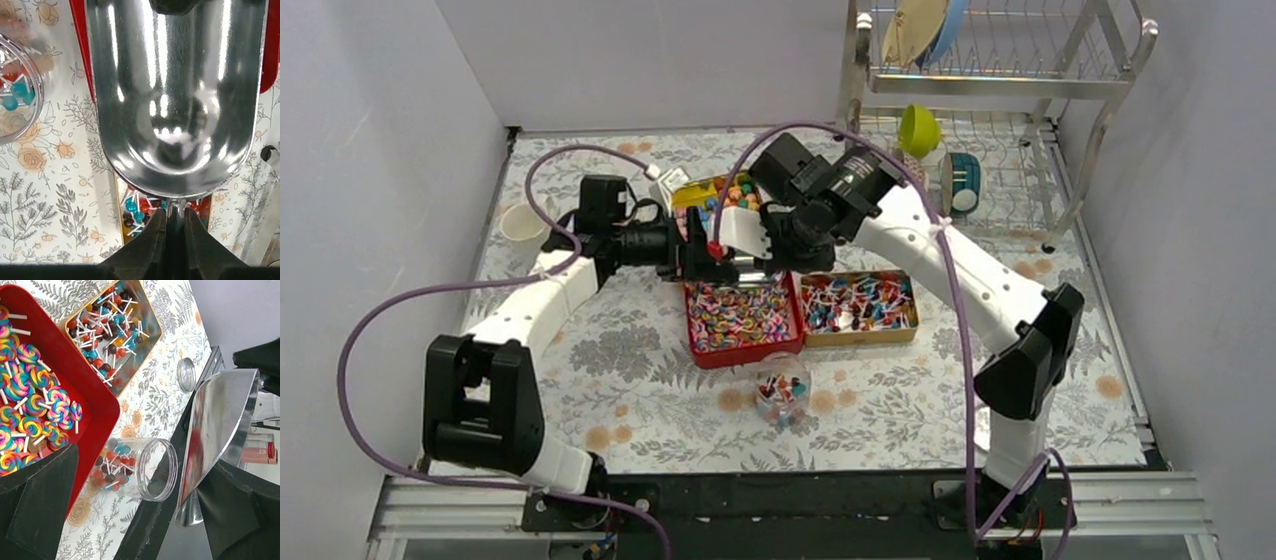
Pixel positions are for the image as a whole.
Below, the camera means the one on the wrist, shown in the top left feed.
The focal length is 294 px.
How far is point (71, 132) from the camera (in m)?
0.328
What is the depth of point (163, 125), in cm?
10.7
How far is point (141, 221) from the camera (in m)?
0.400
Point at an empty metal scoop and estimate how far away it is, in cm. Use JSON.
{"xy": [172, 92], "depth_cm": 10.4}
